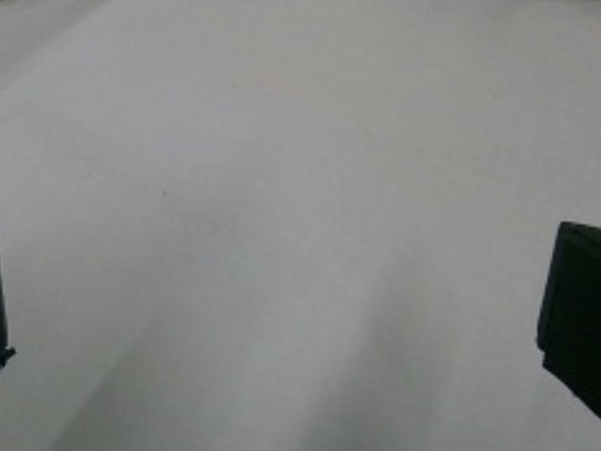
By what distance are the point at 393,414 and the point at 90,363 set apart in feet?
0.230

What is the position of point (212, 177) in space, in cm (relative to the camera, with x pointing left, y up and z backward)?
(2.6, 1.4, -16.0)

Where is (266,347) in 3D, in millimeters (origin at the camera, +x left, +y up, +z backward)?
(9, -29, -134)

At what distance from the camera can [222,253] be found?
14.6cm

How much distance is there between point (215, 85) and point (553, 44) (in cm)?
14.2

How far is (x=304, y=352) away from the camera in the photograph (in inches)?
5.34

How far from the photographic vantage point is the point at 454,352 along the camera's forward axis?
14.5 centimetres

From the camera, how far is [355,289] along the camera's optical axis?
149mm

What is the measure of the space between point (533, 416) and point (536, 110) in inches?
4.46

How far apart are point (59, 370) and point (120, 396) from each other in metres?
0.015

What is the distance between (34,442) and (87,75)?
115 millimetres

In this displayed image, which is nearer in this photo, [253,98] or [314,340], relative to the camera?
[314,340]

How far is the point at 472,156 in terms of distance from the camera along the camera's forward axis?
18.7 centimetres

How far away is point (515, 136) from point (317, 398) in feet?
0.391

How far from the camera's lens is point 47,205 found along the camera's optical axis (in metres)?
0.142

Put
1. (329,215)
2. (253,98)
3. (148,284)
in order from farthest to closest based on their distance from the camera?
(253,98) > (329,215) > (148,284)

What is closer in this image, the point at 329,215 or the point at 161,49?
the point at 329,215

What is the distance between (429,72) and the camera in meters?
0.209

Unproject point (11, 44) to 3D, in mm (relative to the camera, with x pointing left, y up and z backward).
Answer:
(98, 62, -174)

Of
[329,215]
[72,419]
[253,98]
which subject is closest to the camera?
[72,419]

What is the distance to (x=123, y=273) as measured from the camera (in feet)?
0.447

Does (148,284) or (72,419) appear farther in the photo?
(148,284)

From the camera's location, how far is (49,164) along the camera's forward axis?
15.0cm
